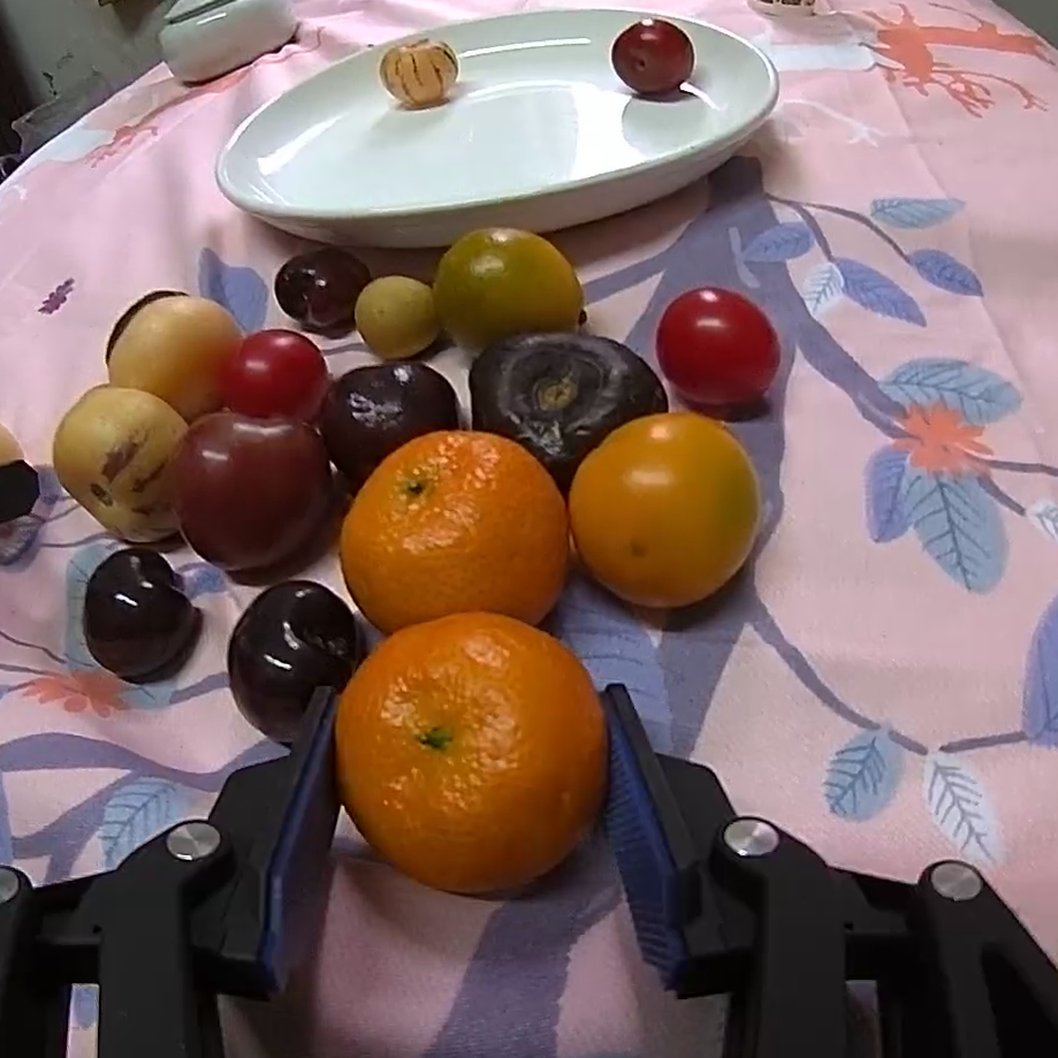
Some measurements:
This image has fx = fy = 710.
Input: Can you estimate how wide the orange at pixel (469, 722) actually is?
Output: 40 millimeters
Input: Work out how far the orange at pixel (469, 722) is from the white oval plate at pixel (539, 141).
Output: 273 millimeters
